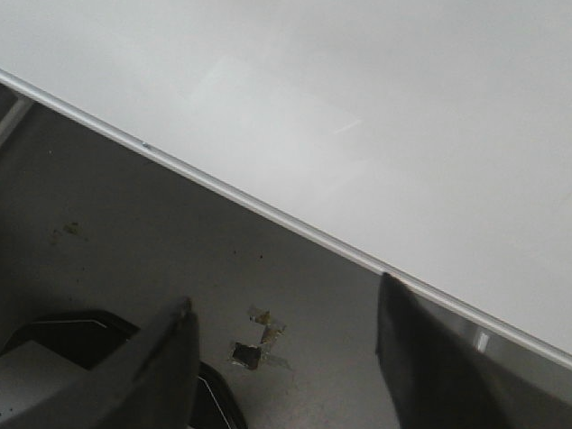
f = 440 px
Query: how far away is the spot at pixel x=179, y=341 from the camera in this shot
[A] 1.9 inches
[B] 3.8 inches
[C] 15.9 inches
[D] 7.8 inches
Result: [B] 3.8 inches
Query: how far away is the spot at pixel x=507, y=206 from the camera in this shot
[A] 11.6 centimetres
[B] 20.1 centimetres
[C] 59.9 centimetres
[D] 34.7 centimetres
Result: [D] 34.7 centimetres
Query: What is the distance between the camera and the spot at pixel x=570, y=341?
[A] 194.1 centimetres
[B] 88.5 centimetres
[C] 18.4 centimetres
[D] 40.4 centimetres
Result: [D] 40.4 centimetres
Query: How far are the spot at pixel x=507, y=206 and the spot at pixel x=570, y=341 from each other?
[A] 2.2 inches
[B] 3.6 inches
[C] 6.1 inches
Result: [C] 6.1 inches
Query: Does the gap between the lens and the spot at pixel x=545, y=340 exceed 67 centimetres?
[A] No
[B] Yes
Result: [A] No
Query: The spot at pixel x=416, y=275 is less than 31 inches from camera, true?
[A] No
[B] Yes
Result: [B] Yes
